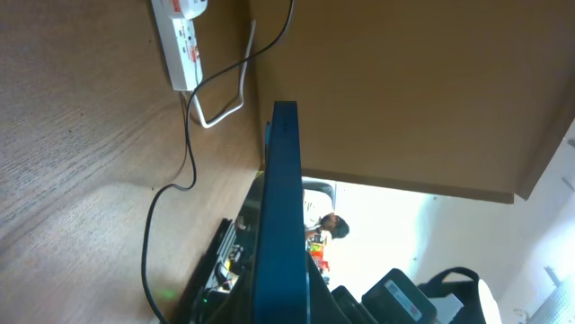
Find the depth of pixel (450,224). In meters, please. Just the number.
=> 2.719
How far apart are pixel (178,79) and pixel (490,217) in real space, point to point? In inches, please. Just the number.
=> 119.1
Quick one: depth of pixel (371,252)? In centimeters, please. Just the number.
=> 309.0
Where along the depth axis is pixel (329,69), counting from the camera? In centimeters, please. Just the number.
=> 75.9
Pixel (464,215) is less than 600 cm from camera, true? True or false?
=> true
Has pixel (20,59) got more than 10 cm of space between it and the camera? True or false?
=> true
